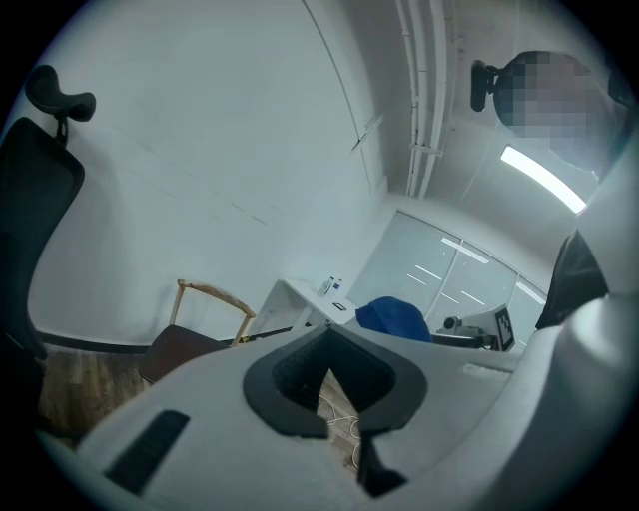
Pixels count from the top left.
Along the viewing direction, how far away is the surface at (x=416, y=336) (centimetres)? The camera is 10.6 centimetres from the surface at (x=416, y=336).
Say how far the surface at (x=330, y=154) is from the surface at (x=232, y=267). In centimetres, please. Roughly 106.2 centimetres.
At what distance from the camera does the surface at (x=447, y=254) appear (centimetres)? The surface at (x=447, y=254) sits about 178.0 centimetres away.
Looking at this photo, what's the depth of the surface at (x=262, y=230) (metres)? Looks like 0.895 metres.
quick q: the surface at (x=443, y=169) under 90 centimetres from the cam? No.
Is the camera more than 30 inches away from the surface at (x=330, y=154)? Yes.
